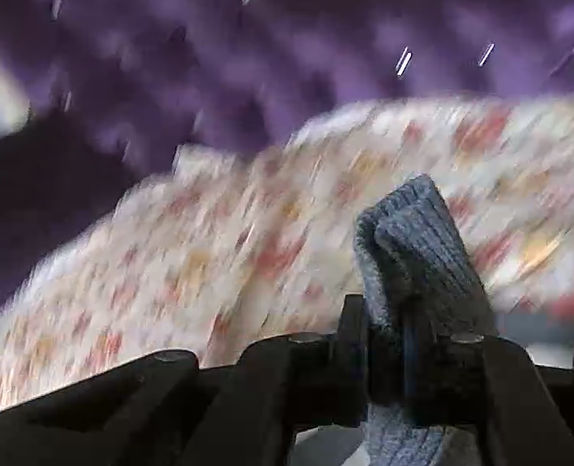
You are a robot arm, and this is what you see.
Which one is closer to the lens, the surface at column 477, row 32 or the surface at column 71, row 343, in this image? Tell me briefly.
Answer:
The surface at column 477, row 32 is the nearer one.
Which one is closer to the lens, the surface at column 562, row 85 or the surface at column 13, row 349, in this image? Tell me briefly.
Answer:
That would be the surface at column 562, row 85.
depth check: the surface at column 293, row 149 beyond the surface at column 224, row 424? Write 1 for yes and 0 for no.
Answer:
1
